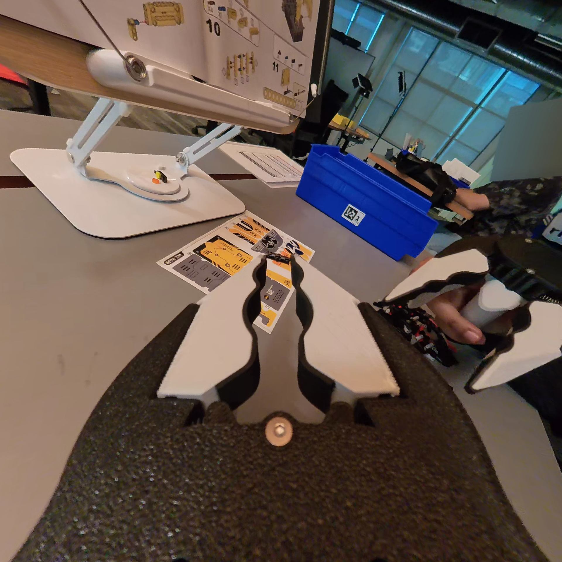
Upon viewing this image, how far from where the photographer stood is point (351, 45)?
4.701 meters

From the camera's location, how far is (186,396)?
63 mm

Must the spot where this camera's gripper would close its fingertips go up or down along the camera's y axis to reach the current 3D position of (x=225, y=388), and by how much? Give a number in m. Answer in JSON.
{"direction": "down", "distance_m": 0.044}

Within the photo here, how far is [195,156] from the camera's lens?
1.139 feet

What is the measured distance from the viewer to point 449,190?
4.575 feet

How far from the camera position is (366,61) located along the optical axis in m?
4.720

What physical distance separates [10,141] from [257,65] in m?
0.284

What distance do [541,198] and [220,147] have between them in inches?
86.76

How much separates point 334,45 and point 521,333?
6653 millimetres

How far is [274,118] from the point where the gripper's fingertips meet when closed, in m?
0.194

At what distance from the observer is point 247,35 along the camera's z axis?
0.209 m

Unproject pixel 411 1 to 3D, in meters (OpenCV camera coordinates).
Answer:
(2.392, -5.106, 4.305)

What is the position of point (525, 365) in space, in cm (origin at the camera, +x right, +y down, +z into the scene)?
(15.2, 5.2, 14.6)

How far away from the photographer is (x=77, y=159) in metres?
0.245

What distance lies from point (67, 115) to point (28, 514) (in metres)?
2.638

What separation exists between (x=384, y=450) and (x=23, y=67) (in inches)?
8.48

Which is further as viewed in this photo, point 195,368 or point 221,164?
point 221,164

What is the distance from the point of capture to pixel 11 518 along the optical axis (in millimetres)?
98

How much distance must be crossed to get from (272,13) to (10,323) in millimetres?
334

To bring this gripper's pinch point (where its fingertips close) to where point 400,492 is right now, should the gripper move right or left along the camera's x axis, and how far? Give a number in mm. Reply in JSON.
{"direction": "right", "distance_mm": 22}

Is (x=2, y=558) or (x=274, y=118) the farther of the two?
(x=274, y=118)

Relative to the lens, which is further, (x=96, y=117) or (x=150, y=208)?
(x=150, y=208)

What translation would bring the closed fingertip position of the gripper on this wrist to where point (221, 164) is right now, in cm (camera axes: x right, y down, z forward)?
(-11.9, -22.1, 32.2)

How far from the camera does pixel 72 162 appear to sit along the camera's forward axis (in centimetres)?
25.1

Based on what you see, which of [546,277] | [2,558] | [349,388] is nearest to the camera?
[349,388]

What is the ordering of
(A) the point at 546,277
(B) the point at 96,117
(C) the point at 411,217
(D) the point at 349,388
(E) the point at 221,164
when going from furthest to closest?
(E) the point at 221,164
(C) the point at 411,217
(B) the point at 96,117
(A) the point at 546,277
(D) the point at 349,388

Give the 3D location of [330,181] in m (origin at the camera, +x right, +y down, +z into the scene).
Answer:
(0.099, -0.200, 0.474)
